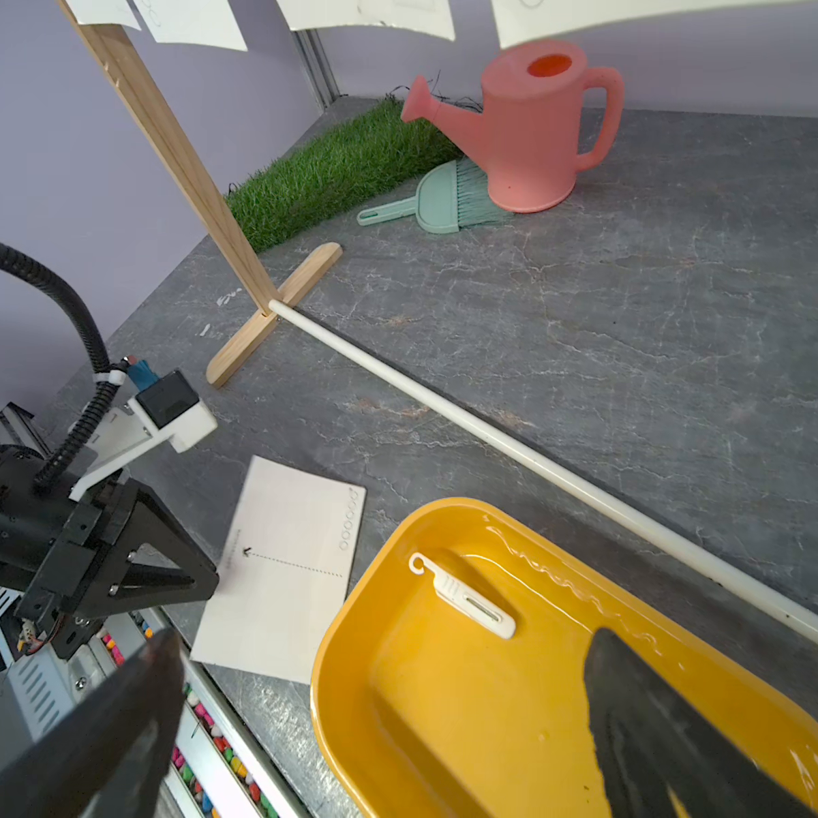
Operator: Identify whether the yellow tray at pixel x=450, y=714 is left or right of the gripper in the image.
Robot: right
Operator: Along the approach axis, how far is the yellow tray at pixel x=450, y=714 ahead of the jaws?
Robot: around 117 mm
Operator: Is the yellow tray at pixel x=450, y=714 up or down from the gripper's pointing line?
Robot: down
